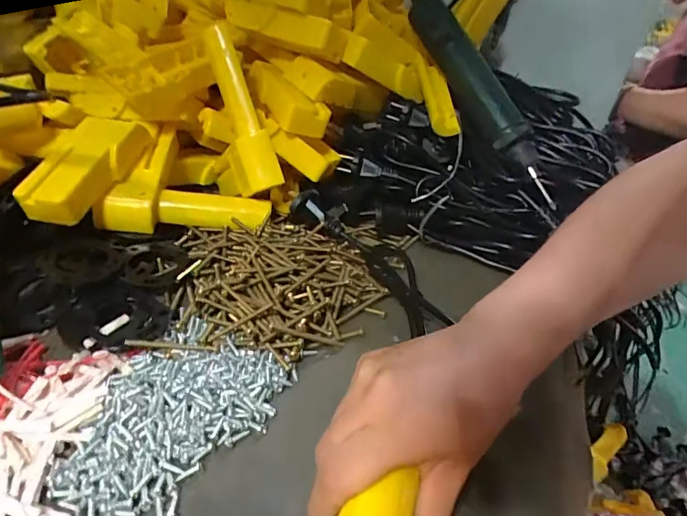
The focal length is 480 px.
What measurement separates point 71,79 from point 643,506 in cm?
124.7

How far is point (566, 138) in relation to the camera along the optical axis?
49.8 cm

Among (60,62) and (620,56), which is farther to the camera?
(620,56)

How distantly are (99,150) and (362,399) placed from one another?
0.293 m

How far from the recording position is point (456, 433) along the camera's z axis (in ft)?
0.707

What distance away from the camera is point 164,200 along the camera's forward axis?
0.421 m

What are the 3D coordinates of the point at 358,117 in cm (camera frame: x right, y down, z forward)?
(1.5, -14.1, 48.4)

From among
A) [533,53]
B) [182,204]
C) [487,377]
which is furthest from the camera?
[533,53]

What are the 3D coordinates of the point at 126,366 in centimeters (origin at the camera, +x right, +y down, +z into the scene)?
(-13.2, 6.6, 29.3)

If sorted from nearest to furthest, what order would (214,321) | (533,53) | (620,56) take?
(214,321), (533,53), (620,56)

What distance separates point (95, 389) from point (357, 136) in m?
0.333

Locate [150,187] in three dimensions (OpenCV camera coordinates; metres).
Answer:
(-0.161, -0.059, 0.402)

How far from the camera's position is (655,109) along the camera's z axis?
0.755 meters

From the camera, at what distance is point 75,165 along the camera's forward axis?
369 mm

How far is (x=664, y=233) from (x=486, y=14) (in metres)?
0.355

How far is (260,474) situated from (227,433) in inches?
1.19

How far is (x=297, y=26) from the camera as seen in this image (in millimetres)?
435

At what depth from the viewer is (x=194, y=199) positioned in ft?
1.407

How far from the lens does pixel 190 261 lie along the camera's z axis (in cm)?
39.4

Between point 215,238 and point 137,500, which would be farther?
point 215,238

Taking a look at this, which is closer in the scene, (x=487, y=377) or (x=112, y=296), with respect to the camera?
(x=487, y=377)

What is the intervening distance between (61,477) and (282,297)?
0.547ft

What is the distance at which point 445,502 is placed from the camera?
0.717 feet
